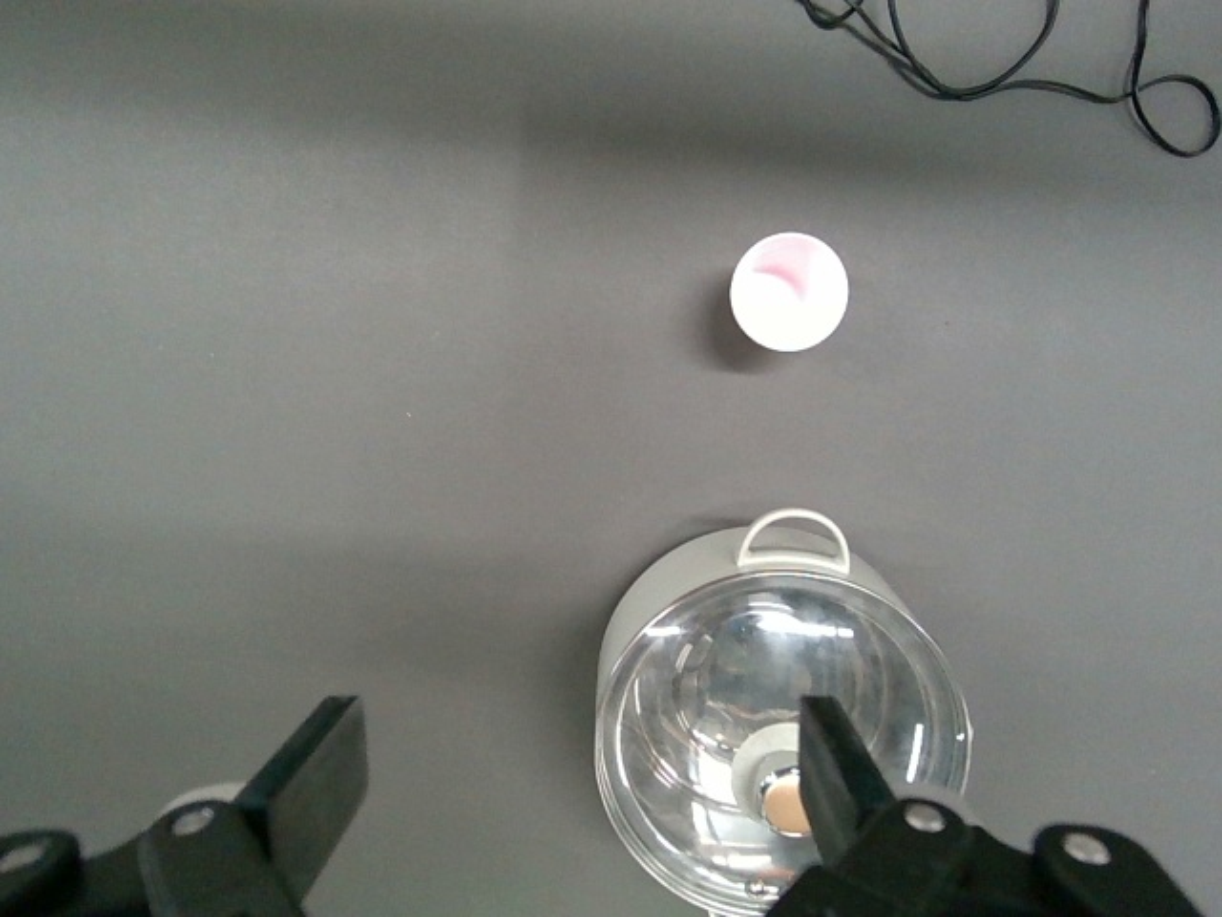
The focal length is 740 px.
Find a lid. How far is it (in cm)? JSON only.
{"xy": [697, 711], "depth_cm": 57.4}
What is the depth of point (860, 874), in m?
0.09
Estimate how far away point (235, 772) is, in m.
0.63
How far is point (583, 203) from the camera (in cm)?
56.0
